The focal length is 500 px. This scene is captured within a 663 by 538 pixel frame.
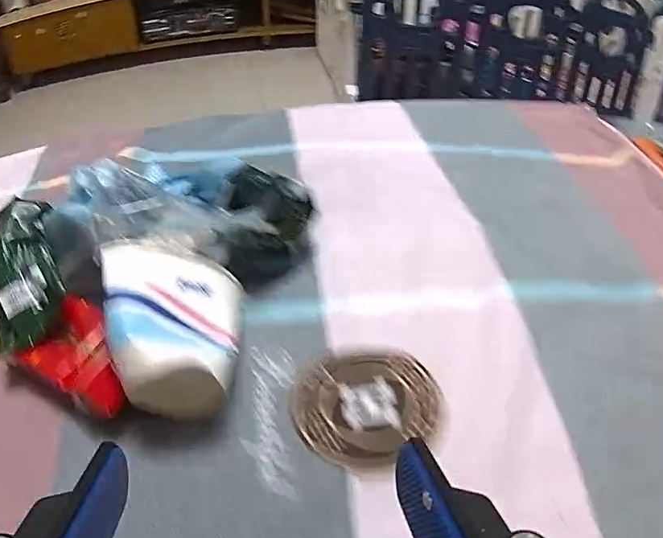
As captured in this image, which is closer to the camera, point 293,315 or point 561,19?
point 293,315

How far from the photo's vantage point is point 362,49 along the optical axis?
4.588ft

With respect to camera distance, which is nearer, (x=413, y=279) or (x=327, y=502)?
(x=327, y=502)

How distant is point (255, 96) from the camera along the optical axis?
68.25 inches

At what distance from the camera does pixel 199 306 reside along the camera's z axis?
258 millimetres

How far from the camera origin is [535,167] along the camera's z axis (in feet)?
1.546

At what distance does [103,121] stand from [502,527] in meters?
1.851

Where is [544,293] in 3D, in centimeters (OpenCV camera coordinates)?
(15.4, 1.5, 33.4)

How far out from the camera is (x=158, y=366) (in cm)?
21.6

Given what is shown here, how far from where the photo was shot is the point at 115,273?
245mm

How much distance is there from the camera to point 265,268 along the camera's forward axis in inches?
12.91

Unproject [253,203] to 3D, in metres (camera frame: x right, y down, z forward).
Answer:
(-0.048, -0.041, 0.305)

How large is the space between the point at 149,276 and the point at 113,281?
19 mm

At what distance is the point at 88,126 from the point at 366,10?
105.2cm

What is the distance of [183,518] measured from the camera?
0.677 ft

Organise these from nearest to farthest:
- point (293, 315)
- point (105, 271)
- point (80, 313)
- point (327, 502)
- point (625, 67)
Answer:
point (327, 502) < point (105, 271) < point (80, 313) < point (293, 315) < point (625, 67)

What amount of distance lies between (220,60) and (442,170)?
188.5 centimetres

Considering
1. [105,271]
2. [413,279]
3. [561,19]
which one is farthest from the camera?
[561,19]

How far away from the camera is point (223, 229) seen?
0.291 meters

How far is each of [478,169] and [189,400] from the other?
0.349 m

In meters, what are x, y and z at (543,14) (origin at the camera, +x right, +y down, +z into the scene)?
(0.704, -0.829, 1.351)

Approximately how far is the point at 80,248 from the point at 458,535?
0.269 metres

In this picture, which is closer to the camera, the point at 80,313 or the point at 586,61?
the point at 80,313
